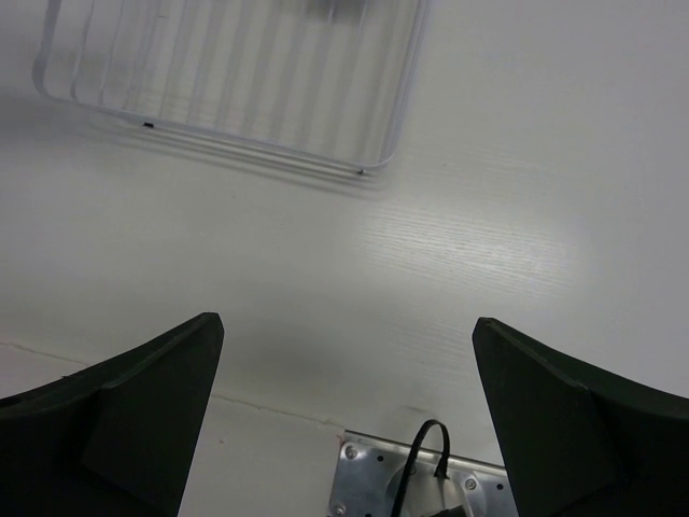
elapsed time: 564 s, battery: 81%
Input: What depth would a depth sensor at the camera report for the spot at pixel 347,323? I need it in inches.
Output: 17.1
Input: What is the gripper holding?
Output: Nothing, it's empty
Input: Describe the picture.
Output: Two dark gripper fingers are open above a pale surface, with a white wire rack at the top and a metal plate with screws and a looped cable at the bottom.
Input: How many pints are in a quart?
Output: Two pints
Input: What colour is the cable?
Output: The cable is black.
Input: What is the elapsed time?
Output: The elapsed time is 564 s.
